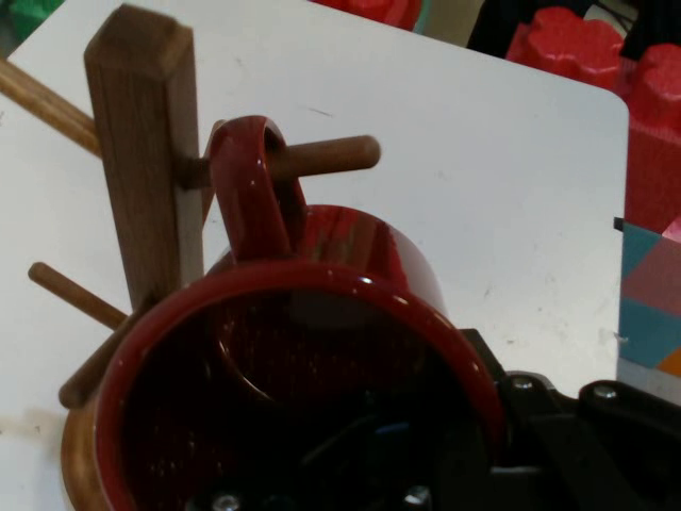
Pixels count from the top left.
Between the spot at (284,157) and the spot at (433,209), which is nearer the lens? the spot at (284,157)
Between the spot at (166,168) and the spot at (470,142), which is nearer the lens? the spot at (166,168)
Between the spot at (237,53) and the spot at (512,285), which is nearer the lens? the spot at (512,285)
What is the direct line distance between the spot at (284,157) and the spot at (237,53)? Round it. 0.51 m
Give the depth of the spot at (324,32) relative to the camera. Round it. 0.68 m
